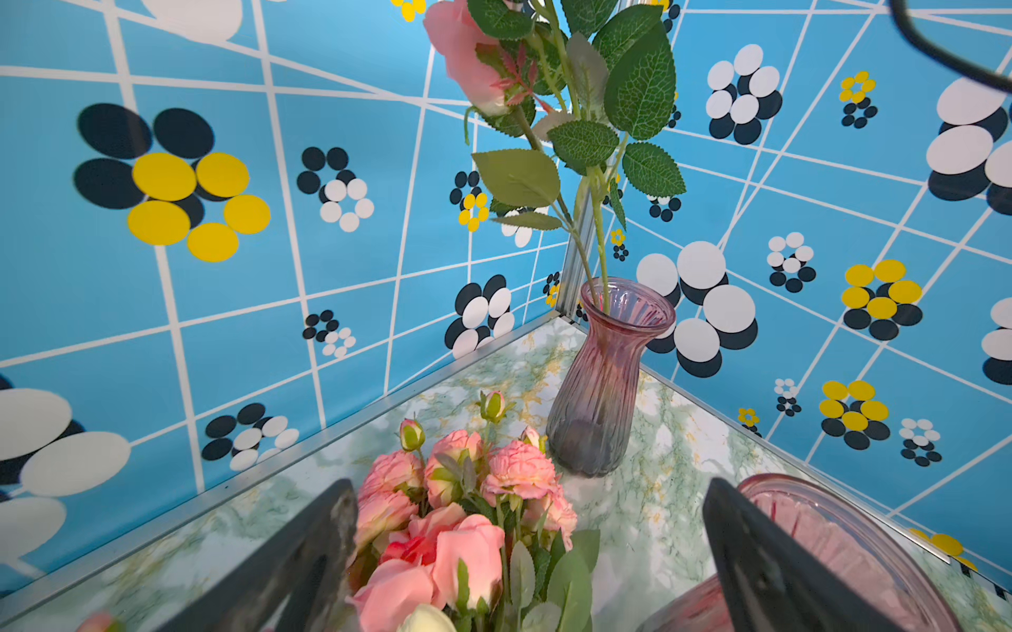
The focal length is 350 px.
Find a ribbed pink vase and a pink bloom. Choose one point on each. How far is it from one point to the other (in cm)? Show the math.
Ribbed pink vase: pixel (595, 400), depth ~ 39.7 cm
Pink bloom: pixel (476, 541), depth ~ 27.2 cm
Gap in the image plane ~ 13.6 cm
Depth gap = 39.7 - 27.2 = 12.5 cm
Total distance = sqrt(gap in the image plane**2 + depth gap**2) = sqrt(13.6**2 + 12.5**2) = 18.5 cm
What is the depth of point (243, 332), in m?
0.358
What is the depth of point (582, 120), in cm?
20.3
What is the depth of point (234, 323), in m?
0.349
